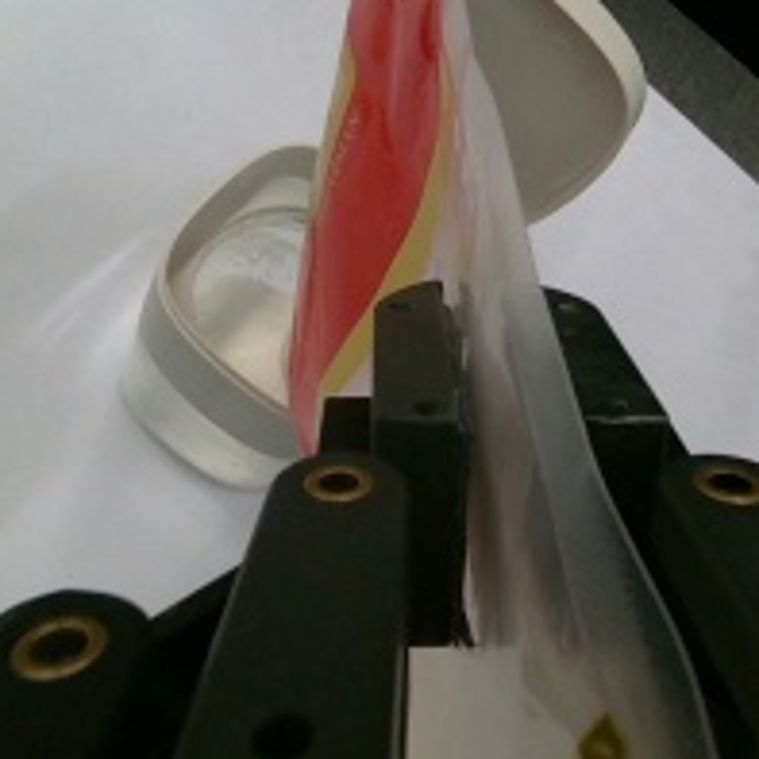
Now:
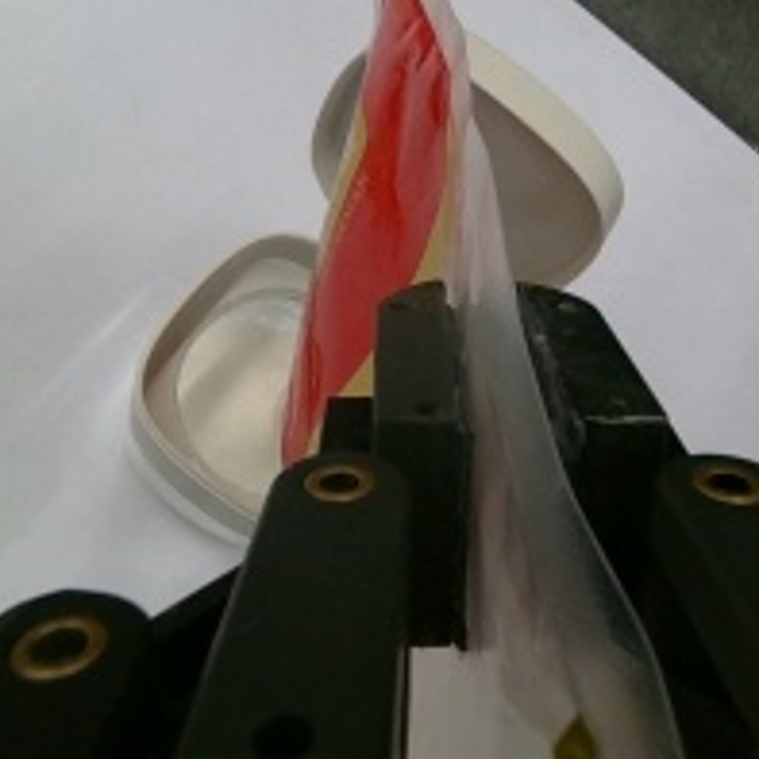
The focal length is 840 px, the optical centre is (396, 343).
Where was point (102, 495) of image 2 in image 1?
[93, 431]
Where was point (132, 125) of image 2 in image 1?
[138, 78]
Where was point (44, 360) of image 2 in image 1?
[40, 294]
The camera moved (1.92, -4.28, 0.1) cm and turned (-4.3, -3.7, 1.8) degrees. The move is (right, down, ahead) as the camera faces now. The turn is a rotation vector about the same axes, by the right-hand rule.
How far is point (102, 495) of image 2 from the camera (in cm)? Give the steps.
Same point in image 1: (93, 431)
Lens distortion: small
Without the rotation = (93, 431) rotated by (4.3, 3.7, -1.8) degrees = (156, 375)
Disparity in y = 375 - 495 = -120 px
Pixels from centre = 375 - 343 = 32 px
Depth = (focal length · move down - pixels from centre · move ahead) / disparity = (840 · (-4.28) - 32 · 0.1) / (-120) = (-3595.2 - 3.2) / (-120) = -3598.4 / (-120) = 30.0 cm
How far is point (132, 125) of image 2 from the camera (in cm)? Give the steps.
Same point in image 1: (138, 78)
Lens distortion: small
Without the rotation = (138, 78) rotated by (4.3, 3.7, -1.8) degrees = (181, 20)
Disparity in y = 20 - 125 = -105 px
Pixels from centre = 20 - 343 = -323 px
Depth = (focal length · move down - pixels from centre · move ahead) / disparity = (840 · (-4.28) - (-323) · 0.1) / (-105) = (-3595.2 - (-32.3)) / (-105) = -3562.9 / (-105) = 33.9 cm
